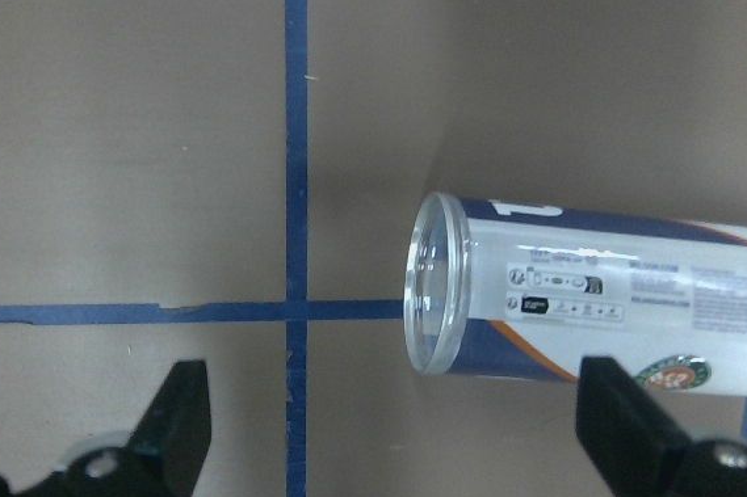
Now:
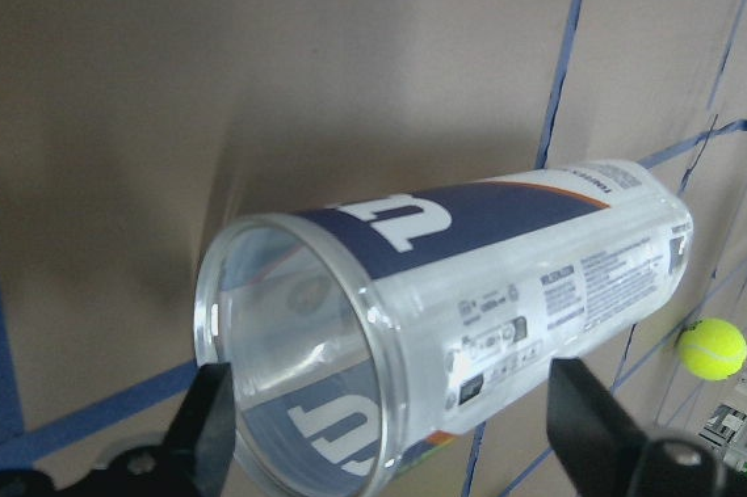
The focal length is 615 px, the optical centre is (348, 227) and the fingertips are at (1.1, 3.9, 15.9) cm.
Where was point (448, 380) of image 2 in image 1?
[509, 288]
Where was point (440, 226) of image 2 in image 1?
[546, 213]
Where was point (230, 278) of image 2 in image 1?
[433, 239]
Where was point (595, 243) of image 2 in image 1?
[718, 262]
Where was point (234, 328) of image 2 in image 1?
[433, 271]
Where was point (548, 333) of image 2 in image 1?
[631, 303]
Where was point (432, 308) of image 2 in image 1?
[506, 243]
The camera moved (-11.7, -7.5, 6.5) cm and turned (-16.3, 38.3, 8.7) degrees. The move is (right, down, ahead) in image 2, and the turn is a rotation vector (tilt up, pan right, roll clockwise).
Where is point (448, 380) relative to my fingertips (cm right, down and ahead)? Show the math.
In image 1: (509, 288)
Lens distortion: small
With the camera's turn undone = (509, 288) rotated by (16.3, -38.3, -8.7) degrees = (70, 111)
Shift in x = 70 - 448 = -378 px
Pixels from centre = 70 - 348 = -278 px
Depth = (focal length × move right - pixels from centre × move ahead) / shift = (615 × (-11.7) - (-278) × 6.5) / (-378) = (-7195.5 - (-1807)) / (-378) = -5388.5 / (-378) = 14.3 cm
Right of the camera = (x - centre x) × depth / focal length = (448 - 348) × 14.3 / 615 = 2.3 cm
Down from the camera = (y - centre y) × depth / focal length = (380 - 227) × 14.3 / 615 = 3.6 cm
Offset = (right, down, depth) - fingertips = (2.3, 3.6, 14.3) - (1.1, 3.9, 15.9) = (1.2, -0.3, -1.6) cm
Would the fingertips close on that exact spot? yes
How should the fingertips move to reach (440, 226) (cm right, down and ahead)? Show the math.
In image 1: (546, 213)
Lens distortion: small
With the camera's turn undone = (546, 213) rotated by (16.3, -38.3, -8.7) degrees = (96, 25)
Shift in x = 96 - 440 = -344 px
Pixels from centre = 96 - 348 = -252 px
Depth = (focal length × move right - pixels from centre × move ahead) / shift = (615 × (-11.7) - (-252) × 6.5) / (-344) = (-7195.5 - (-1638)) / (-344) = -5557.5 / (-344) = 16.2 cm
Right of the camera = (x - centre x) × depth / focal length = (440 - 348) × 16.2 / 615 = 2.4 cm
Down from the camera = (y - centre y) × depth / focal length = (226 - 227) × 16.2 / 615 = 0.0 cm
Offset = (right, down, depth) - fingertips = (2.4, 0.0, 16.2) - (1.1, 3.9, 15.9) = (1.3, -3.9, 0.3) cm
Would the fingertips close on that exact spot? no
